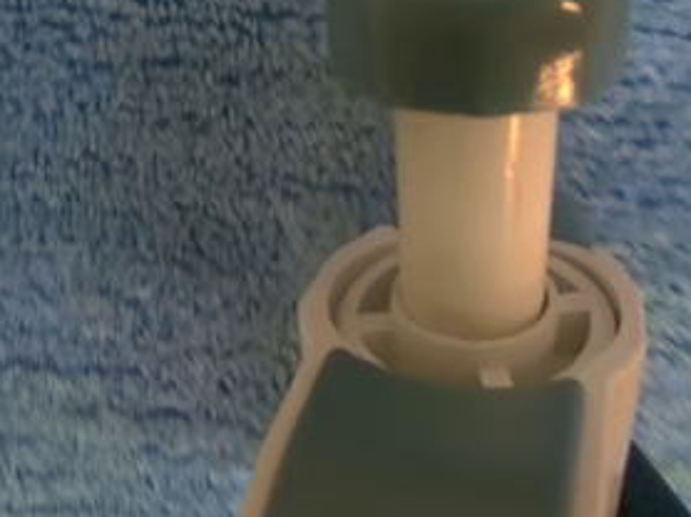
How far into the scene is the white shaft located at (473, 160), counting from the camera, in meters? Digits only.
0.073

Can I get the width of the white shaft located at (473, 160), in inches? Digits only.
0.6

